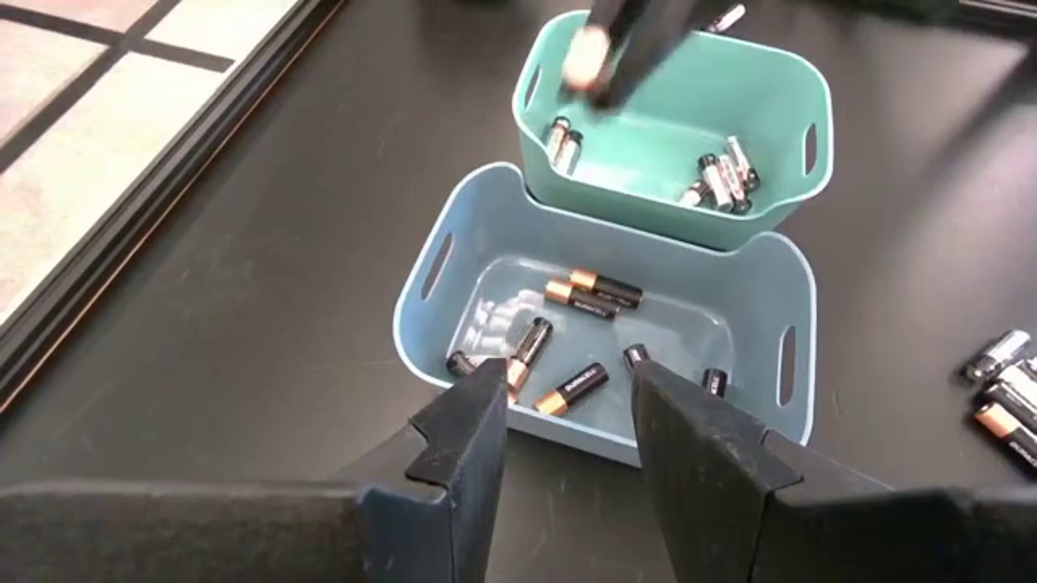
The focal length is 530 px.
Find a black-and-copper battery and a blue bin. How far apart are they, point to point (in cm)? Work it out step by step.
Black-and-copper battery: at (563, 292), depth ~ 33.8 cm
Blue bin: at (725, 310), depth ~ 33.6 cm
Offset across the image ~ 10.5 cm
Depth offset = 33.8 - 33.6 = 0.2 cm
Distance = sqrt(offset across the image**2 + depth offset**2) = sqrt(10.5**2 + 0.2**2) = 10.5 cm
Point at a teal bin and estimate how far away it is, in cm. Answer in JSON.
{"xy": [733, 88], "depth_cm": 39.9}
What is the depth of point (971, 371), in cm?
33.3
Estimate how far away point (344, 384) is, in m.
0.32
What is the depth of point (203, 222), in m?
0.37
